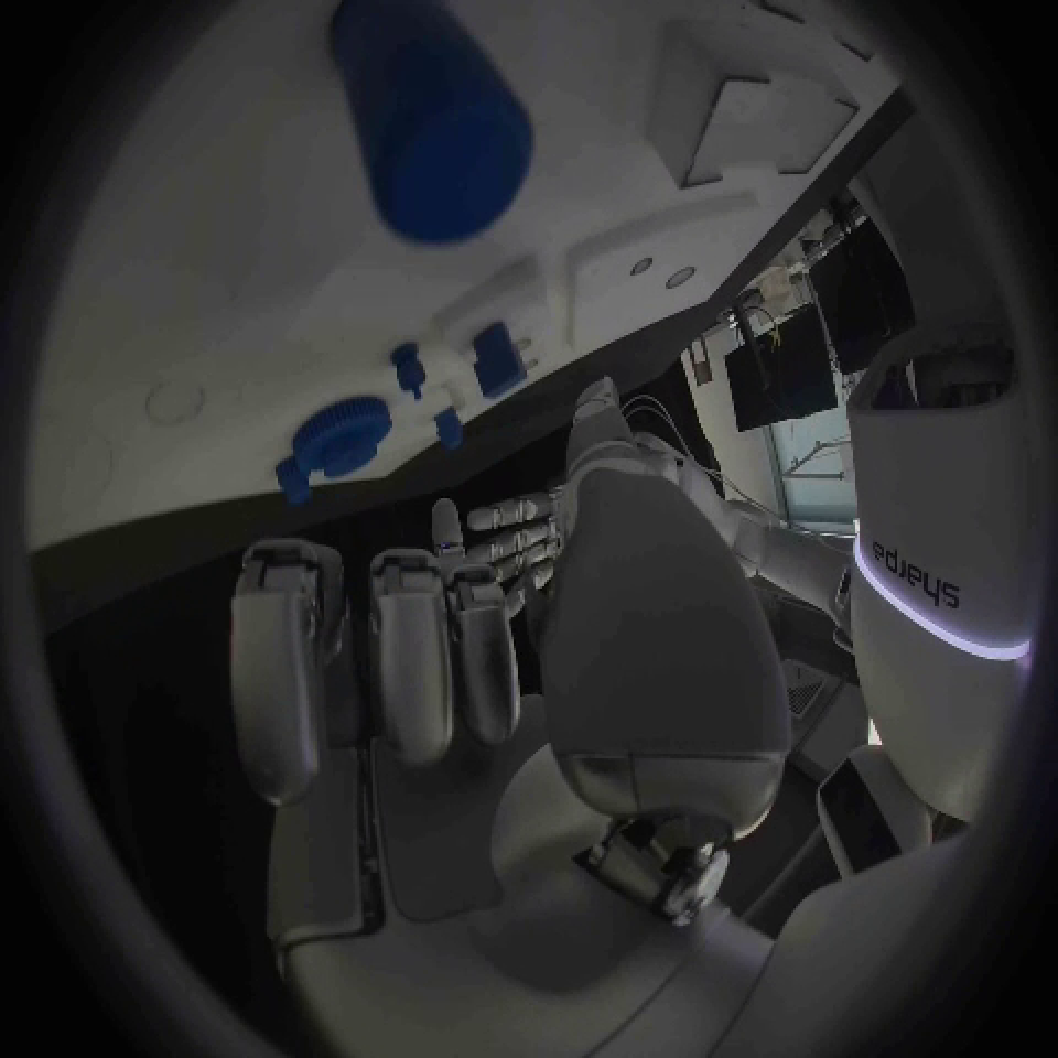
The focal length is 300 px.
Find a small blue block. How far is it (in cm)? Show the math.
Location: (497, 369)
Opposite edges: (478, 369), (517, 349)
Size in the image = √((517 - 478)² + (369 - 349)²) = 44 px
True size ≈ 2.0 cm
Depth = focal length × true size / size in the image = 300 × 2.0 / 44 = 13.6 cm
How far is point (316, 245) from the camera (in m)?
0.045
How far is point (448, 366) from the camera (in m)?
0.169
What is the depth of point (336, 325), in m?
0.086
